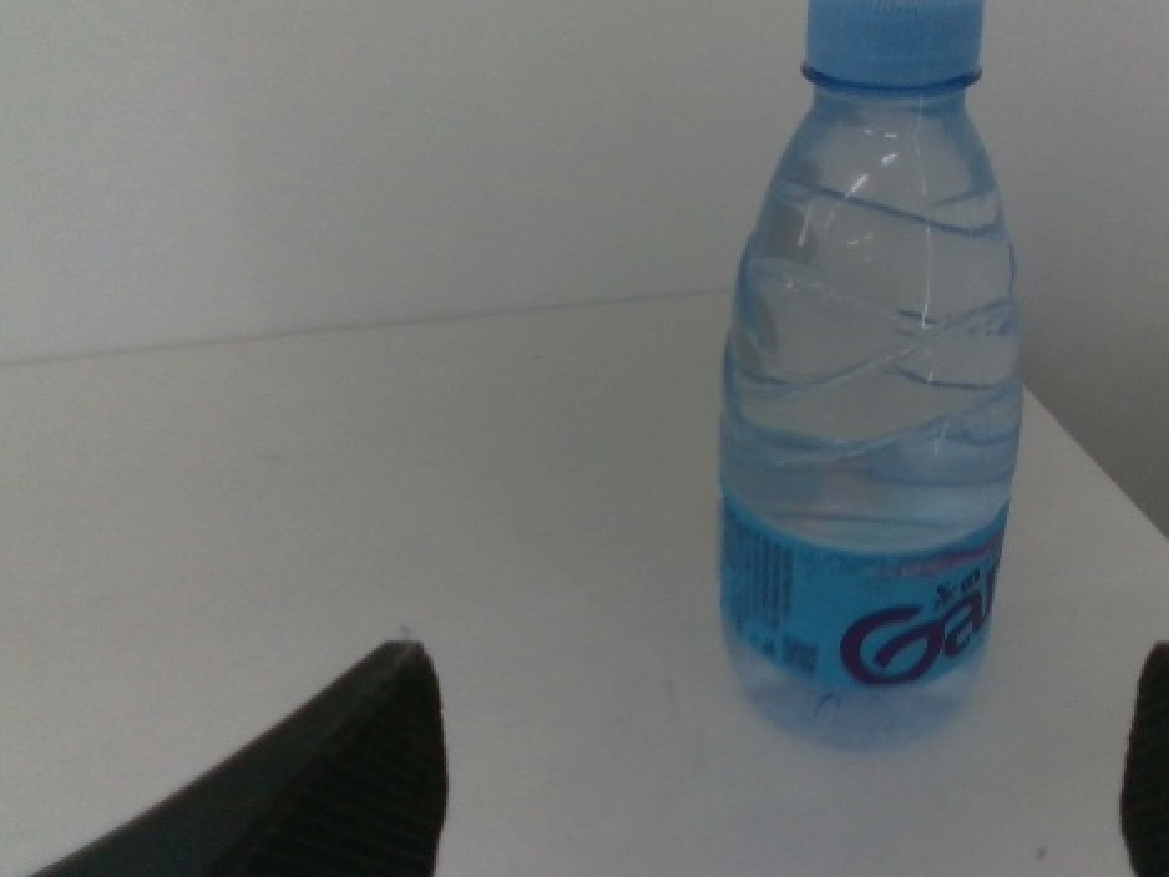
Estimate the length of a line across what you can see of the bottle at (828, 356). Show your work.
Real size ≈ 6.0 cm
Opposite edges: (724, 356), (1015, 356)
Size in the image = 1015 - 724 = 291 px
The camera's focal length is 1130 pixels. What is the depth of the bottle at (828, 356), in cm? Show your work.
Distance = focal length * real size / size in the image = 1130 * 6.0 / 291 = 23.3 cm
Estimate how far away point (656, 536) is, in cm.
33.6
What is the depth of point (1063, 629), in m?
0.306
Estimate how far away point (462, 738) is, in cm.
27.1
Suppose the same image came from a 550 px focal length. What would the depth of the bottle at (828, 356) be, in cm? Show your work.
Distance = focal length * real size / size in the image = 550 * 6.0 / 291 = 11.3 cm
